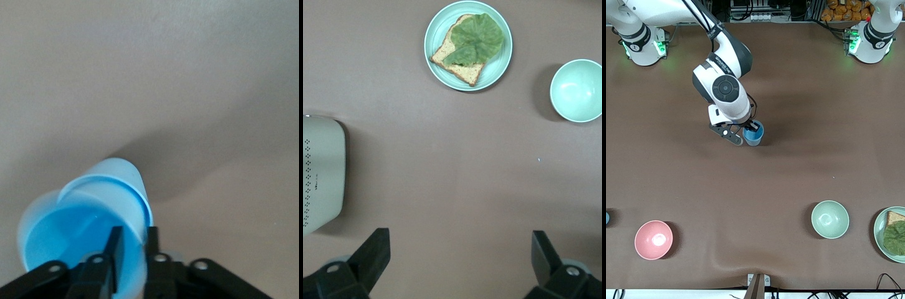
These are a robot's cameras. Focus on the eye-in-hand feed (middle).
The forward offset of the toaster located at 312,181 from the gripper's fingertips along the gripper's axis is 0.300 m.
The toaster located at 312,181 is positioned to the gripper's left.
